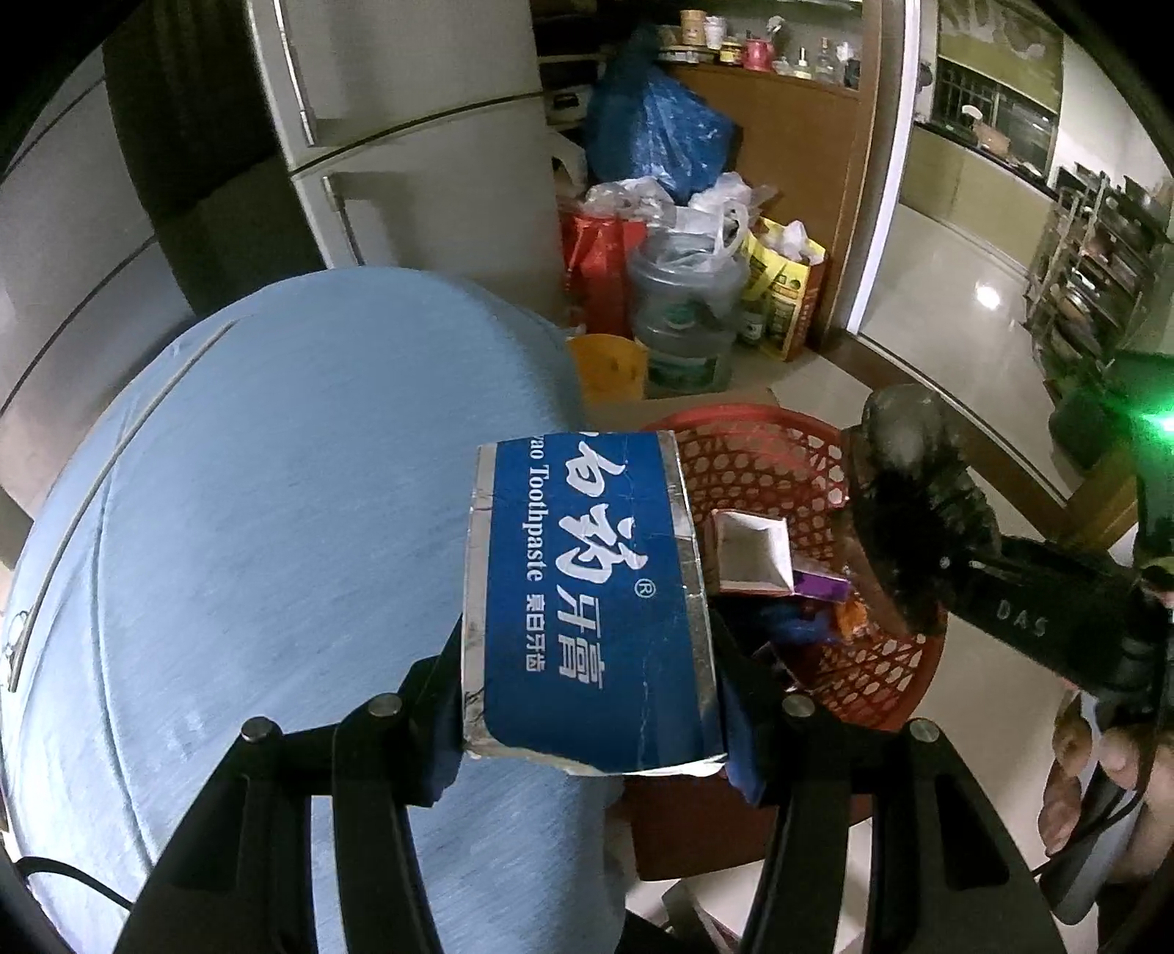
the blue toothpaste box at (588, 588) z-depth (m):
0.10
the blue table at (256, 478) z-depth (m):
0.24
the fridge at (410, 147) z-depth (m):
0.55
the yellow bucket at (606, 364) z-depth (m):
0.91
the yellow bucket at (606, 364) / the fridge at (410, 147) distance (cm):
60
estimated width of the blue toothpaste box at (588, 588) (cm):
5
